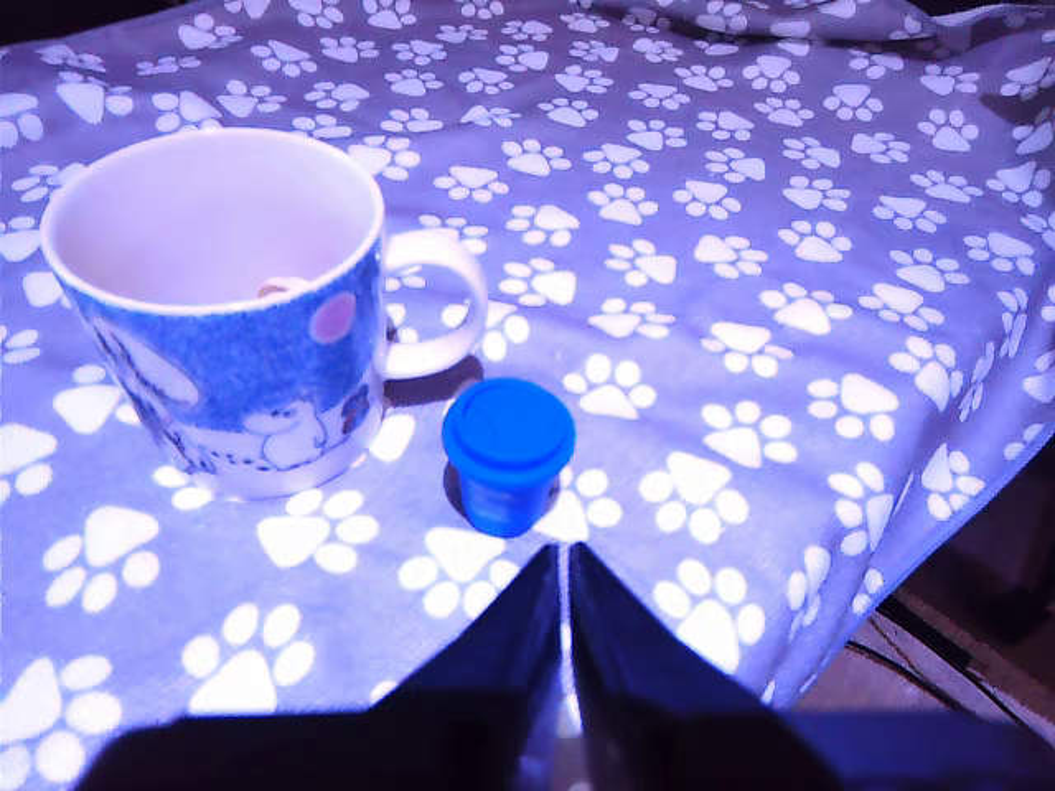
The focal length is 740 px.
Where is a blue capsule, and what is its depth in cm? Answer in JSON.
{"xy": [506, 450], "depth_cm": 19.5}
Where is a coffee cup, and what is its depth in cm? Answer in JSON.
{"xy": [216, 313], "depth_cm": 16.6}
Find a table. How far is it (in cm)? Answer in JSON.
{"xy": [792, 200], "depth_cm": 37.0}
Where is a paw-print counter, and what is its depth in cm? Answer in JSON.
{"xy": [792, 246], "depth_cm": 34.1}
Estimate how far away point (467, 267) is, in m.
0.211
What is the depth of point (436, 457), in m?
0.243
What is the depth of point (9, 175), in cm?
32.5
